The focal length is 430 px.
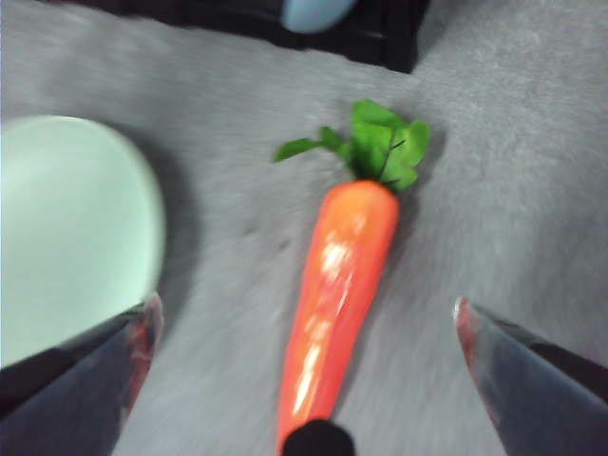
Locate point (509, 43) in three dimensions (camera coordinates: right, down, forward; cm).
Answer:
(11.5, -10.7, 25.0)

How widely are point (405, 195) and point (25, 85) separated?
30.4 cm

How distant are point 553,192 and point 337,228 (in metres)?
0.113

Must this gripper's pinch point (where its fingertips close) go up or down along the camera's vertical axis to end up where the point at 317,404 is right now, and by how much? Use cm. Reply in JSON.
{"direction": "down", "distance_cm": 5.6}

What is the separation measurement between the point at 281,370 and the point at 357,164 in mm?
115

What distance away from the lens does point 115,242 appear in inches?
10.63

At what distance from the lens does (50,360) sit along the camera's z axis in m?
0.090

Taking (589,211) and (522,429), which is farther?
(589,211)

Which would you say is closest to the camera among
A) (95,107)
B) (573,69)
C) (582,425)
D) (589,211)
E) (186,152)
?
(582,425)

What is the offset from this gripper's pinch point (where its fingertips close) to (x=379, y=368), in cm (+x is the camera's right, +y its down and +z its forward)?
(3.4, 4.5, 8.0)

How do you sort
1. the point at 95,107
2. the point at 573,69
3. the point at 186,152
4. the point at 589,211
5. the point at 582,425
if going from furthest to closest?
1. the point at 95,107
2. the point at 186,152
3. the point at 573,69
4. the point at 589,211
5. the point at 582,425

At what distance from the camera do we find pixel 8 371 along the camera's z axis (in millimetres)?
85

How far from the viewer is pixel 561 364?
0.305 feet

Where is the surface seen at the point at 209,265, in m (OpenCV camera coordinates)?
(-0.060, 0.023, 0.252)

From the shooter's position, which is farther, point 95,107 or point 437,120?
point 95,107

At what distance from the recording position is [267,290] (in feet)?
0.787

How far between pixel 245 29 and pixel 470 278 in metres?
0.215

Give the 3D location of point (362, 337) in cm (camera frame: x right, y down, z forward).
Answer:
(2.6, 5.7, 22.0)

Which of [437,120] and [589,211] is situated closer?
[589,211]

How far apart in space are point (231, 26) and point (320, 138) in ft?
0.403

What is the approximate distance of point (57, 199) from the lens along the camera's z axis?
29.1 centimetres

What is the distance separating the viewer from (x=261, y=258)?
0.246m

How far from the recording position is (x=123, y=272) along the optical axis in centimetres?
26.2

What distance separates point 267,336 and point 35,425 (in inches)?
6.20

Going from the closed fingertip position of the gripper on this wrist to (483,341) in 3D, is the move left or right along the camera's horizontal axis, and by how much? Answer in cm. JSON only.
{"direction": "right", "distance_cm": 4.7}

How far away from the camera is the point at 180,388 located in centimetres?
23.4

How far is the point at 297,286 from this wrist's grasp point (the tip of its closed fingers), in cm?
10.3
